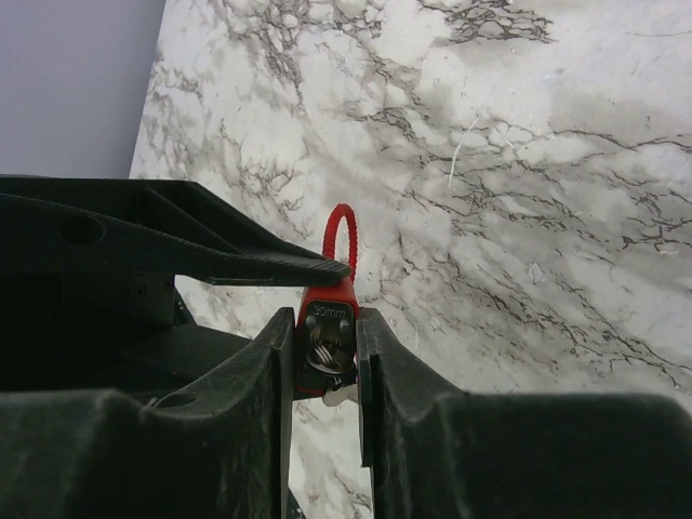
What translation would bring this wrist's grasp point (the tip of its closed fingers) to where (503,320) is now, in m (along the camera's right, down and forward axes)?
(0.090, 0.013, 0.079)

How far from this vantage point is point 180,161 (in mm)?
531

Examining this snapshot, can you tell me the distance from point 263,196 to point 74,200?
27.1cm

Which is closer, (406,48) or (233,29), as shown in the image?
(406,48)

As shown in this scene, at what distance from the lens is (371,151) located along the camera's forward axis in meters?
0.30

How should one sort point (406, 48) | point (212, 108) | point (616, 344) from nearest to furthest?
point (616, 344) < point (406, 48) < point (212, 108)

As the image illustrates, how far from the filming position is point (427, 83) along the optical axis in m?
0.26

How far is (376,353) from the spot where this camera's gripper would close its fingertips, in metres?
0.05

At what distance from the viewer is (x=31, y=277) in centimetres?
12.4

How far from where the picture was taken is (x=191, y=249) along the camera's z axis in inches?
4.83

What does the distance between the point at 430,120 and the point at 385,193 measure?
0.180 feet

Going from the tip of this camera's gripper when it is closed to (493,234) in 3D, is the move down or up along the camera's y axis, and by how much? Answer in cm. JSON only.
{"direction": "up", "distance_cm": 3.3}

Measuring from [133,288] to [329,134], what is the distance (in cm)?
21.1

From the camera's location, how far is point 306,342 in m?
0.11

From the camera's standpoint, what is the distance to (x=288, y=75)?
1.204 feet

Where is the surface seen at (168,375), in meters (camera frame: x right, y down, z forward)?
(-0.059, 0.037, 0.138)

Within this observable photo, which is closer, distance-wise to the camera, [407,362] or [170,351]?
[407,362]

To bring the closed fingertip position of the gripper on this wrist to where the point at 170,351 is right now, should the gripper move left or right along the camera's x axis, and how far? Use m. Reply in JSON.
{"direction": "left", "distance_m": 0.058}

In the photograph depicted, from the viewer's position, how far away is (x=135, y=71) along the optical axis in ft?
2.05

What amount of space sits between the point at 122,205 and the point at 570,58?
209mm

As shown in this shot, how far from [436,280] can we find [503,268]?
43 millimetres

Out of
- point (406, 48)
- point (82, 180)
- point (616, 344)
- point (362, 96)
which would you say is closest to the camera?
point (82, 180)

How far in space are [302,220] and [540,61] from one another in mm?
205

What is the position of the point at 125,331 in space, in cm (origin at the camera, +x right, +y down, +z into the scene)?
(-8.4, 2.6, 16.0)

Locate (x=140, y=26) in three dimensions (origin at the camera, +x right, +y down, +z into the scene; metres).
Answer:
(-0.294, -0.332, 0.595)

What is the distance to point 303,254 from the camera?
148 mm

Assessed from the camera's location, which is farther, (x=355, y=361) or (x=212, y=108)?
(x=212, y=108)
